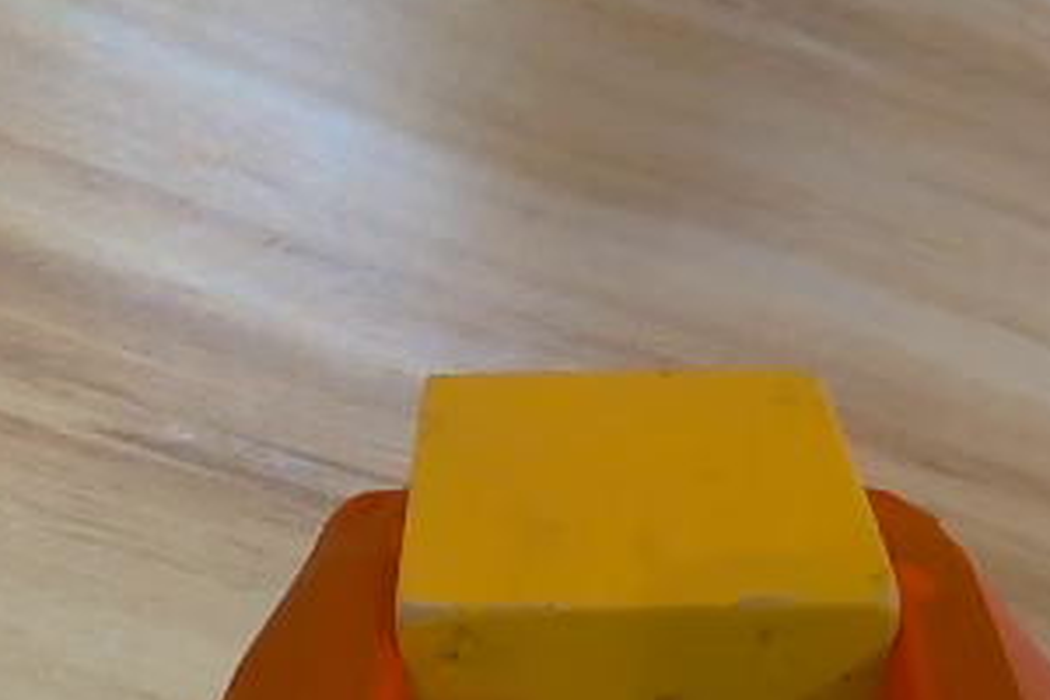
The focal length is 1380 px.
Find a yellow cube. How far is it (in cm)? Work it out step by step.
Position in the image: (645, 565)
Edges: (400, 628), (893, 619)
Apparent size = sqrt((893 - 400)^2 + (628 - 619)^2) = 493 px
True size ≈ 4.1 cm
Distance from the camera = focal length * true size / apparent size = 1380 * 4.1 / 493 = 11.5 cm
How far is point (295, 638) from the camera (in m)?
0.117
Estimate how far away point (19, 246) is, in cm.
21.6
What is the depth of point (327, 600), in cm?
12.1
